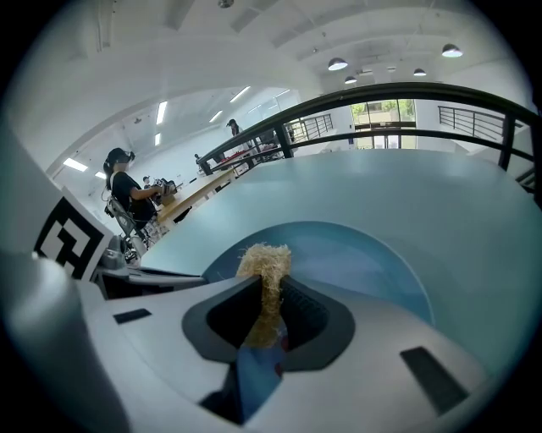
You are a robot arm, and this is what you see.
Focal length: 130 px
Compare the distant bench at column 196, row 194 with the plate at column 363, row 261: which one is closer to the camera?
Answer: The plate.
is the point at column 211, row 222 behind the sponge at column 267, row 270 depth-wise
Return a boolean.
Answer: True
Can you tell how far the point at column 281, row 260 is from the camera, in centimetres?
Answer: 11 centimetres.
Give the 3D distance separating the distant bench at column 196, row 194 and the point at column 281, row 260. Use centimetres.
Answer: 108 centimetres.
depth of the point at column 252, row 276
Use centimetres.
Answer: 10 centimetres.
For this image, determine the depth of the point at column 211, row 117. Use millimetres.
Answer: 4761 millimetres.
